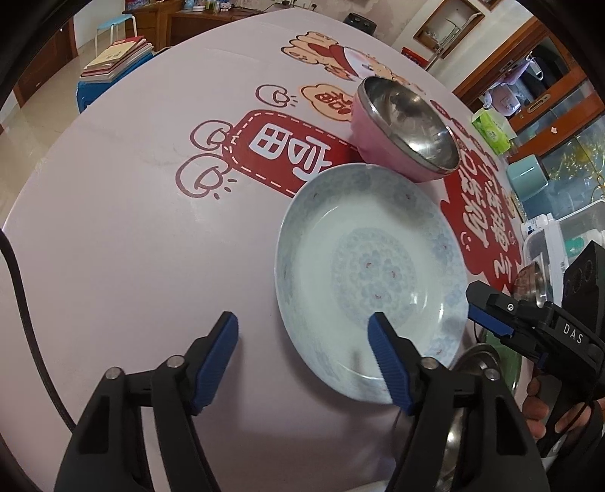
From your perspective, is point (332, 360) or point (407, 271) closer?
point (332, 360)

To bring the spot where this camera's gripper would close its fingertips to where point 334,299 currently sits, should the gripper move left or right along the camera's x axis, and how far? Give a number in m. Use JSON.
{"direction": "right", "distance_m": 0.024}

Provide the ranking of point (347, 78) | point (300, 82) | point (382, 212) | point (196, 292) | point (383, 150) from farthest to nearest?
point (347, 78) > point (300, 82) > point (382, 212) > point (383, 150) > point (196, 292)

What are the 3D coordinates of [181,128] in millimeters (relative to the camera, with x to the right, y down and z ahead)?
(-106, -114, 163)

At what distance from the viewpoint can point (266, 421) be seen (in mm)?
124

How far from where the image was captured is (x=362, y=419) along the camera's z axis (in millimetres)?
144

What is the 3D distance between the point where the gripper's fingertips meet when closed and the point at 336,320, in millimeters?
41

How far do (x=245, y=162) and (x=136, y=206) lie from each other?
0.093 m

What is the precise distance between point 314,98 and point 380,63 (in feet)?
1.021

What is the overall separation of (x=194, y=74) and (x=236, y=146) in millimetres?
139

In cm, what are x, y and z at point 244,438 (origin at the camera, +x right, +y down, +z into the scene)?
(-3.7, 12.0, 11.6)

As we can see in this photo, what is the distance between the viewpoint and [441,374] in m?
0.064

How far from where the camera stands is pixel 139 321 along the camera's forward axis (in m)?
0.117

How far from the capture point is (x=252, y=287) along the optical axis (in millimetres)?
148

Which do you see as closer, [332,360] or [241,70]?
[332,360]

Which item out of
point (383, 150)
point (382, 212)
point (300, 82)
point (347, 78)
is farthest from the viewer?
point (347, 78)

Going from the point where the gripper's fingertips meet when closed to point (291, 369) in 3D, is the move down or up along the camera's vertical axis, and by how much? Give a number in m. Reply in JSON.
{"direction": "down", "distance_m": 0.040}

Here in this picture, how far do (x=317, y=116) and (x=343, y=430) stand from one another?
0.293 m

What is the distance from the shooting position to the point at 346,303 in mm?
167

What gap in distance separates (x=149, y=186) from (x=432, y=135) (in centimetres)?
27.4

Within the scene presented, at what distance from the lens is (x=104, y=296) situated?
0.366 ft

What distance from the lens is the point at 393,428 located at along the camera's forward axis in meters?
0.148

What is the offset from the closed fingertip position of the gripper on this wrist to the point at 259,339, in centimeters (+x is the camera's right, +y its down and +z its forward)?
(-2.6, 1.8, 1.0)

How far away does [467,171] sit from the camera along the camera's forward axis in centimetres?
31.6

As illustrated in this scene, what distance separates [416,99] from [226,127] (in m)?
0.204

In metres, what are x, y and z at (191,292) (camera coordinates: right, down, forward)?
(-0.069, 0.023, 0.134)
